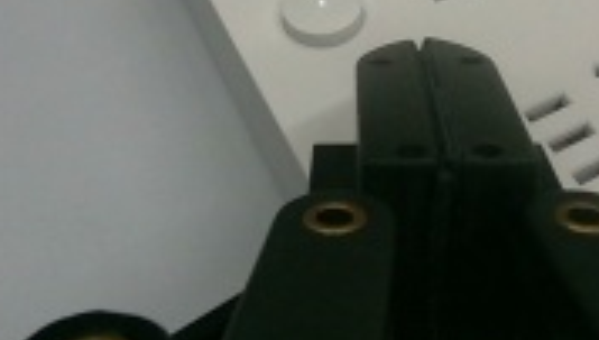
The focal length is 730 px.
> Give the depth of the round buttons near (324, 8) relative to the camera. Use cm.
Roughly 12.7 cm.
> How much distance separates the camera from pixel (492, 190) in cm?
Pixel (492, 190) sits about 7.9 cm away.
> If I'm looking through this camera, how far away is pixel (540, 139) in cm?
It's roughly 10.9 cm from the lens.
